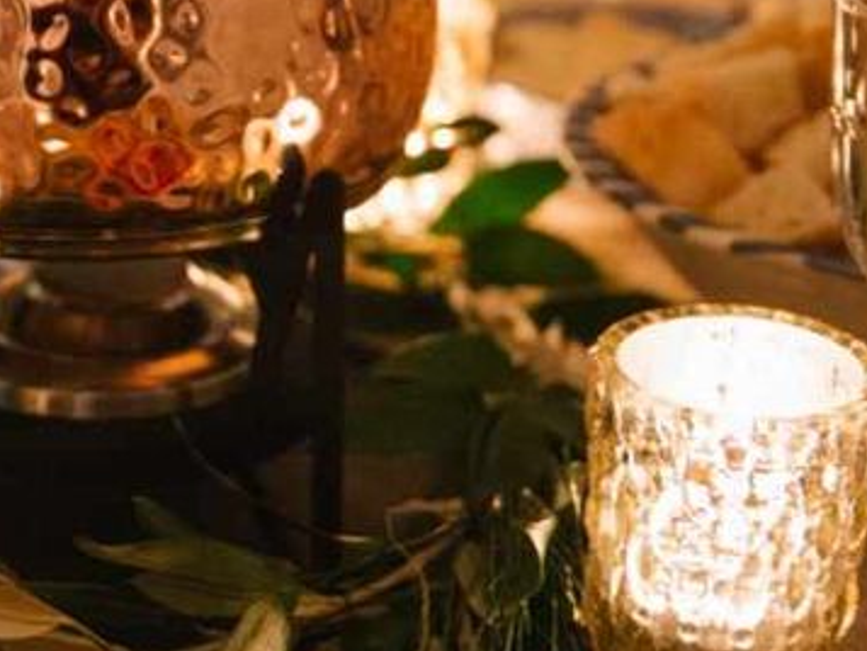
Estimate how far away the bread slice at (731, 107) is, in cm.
112.0
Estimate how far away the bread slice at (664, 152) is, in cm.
109.4
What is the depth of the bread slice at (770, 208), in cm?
104.8
